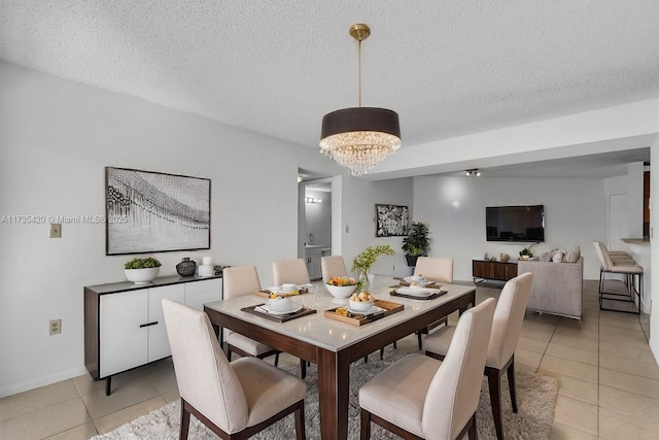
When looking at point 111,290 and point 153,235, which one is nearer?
point 111,290

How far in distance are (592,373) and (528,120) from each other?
2539 millimetres

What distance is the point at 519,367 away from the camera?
2.89m

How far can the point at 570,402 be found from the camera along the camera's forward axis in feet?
7.64

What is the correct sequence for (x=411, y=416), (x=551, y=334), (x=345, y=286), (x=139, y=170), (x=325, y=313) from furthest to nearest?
(x=551, y=334) → (x=139, y=170) → (x=345, y=286) → (x=325, y=313) → (x=411, y=416)

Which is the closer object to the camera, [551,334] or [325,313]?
[325,313]

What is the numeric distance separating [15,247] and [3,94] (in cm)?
113

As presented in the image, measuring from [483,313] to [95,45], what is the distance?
279 cm

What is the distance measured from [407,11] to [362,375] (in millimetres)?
2585

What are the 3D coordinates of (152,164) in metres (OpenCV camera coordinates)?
(-1.72, -0.54, 3.20)

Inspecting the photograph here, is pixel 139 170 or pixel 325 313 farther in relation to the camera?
pixel 139 170

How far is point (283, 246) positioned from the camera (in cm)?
448

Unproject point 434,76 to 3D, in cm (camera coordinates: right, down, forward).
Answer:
(83, -114, 261)

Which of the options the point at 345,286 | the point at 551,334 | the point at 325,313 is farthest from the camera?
the point at 551,334

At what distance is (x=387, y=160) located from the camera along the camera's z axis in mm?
5086

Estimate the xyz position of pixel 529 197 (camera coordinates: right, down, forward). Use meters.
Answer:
(4.34, -0.49, 7.11)

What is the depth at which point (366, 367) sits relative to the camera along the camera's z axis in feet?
9.34

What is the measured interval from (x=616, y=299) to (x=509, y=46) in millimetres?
4870

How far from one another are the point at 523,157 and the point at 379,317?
3273 millimetres

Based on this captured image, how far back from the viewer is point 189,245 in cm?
345

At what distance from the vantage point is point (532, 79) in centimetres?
264

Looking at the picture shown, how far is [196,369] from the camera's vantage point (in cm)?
148

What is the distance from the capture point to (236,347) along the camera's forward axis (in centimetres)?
245
